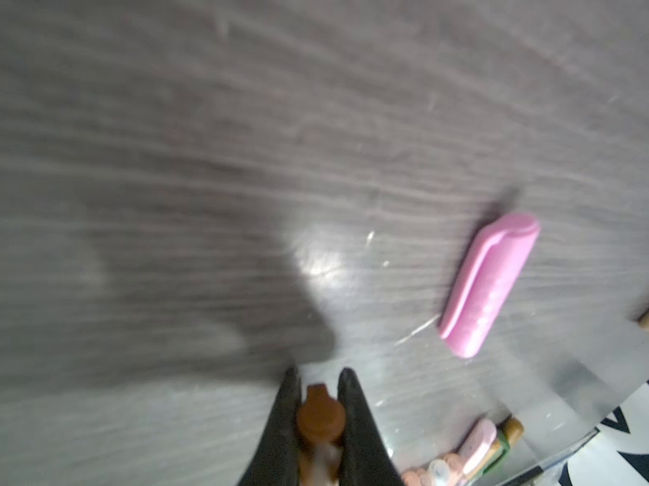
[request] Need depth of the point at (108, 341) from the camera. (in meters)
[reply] 0.063 m
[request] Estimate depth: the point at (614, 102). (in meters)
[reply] 0.089 m
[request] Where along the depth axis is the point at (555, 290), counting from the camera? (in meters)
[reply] 0.150 m
